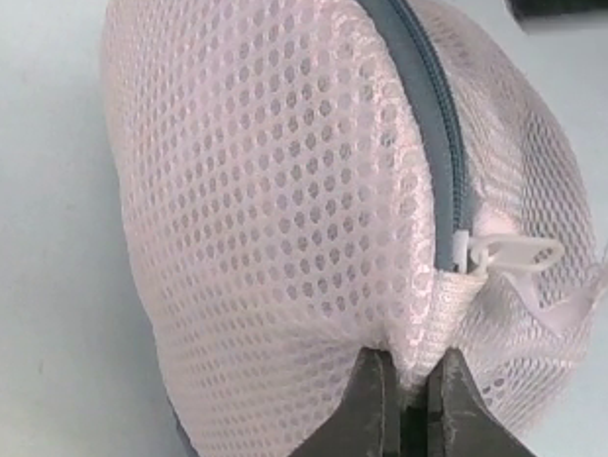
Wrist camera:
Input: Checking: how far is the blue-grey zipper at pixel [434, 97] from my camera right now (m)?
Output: 0.133 m
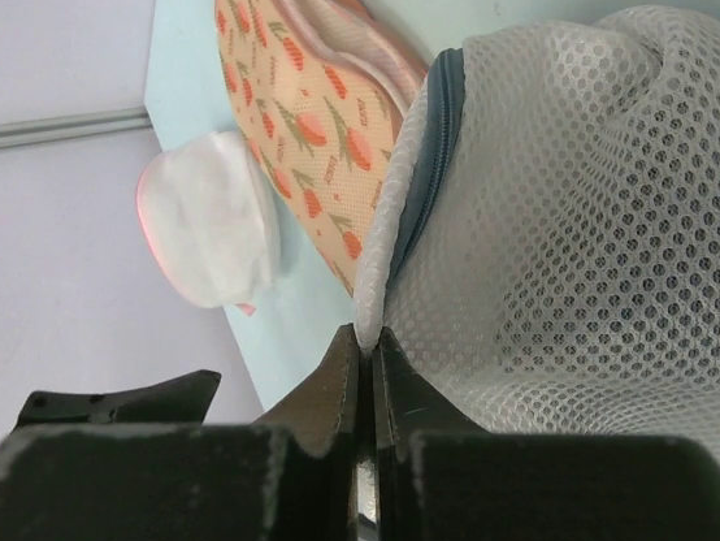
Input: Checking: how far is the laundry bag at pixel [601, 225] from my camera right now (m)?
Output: 0.142 m
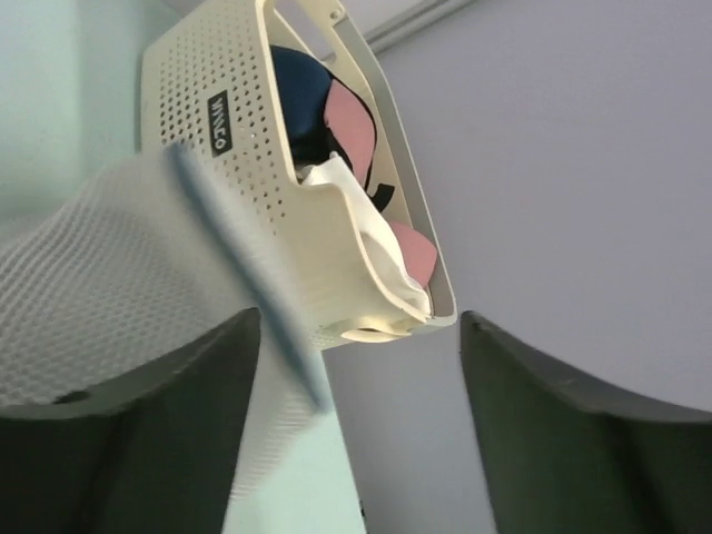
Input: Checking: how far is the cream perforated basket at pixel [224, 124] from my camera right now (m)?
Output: 0.348 m
